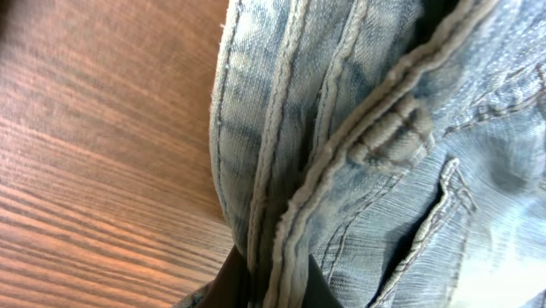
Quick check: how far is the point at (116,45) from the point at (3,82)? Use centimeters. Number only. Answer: 4.1
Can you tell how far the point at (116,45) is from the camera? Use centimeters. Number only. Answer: 11.0
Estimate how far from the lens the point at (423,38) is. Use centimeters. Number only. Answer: 15.3
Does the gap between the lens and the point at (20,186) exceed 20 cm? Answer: no
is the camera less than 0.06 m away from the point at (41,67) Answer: no
